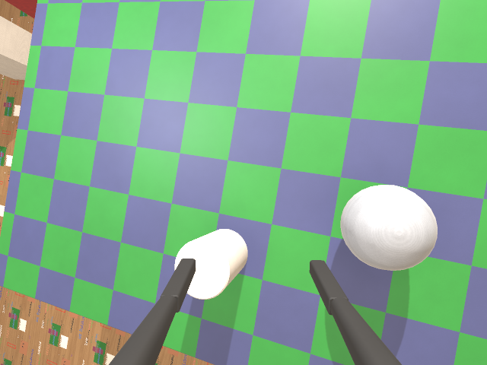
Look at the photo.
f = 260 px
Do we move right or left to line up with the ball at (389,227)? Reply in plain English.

To line up with the ball at (389,227), the gripper must shift right.

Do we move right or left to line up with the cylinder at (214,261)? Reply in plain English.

To line up with the cylinder at (214,261), the gripper must shift left.

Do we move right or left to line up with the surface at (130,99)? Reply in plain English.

To line up with the surface at (130,99), the gripper must shift left.

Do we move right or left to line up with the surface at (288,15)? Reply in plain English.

To line up with the surface at (288,15), the gripper must shift right.

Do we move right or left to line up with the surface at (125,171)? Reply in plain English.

To line up with the surface at (125,171), the gripper must shift left.

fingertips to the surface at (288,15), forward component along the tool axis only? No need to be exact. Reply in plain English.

The remaining forward travel before the fingers are even with the surface at (288,15) is 0.14 metres.

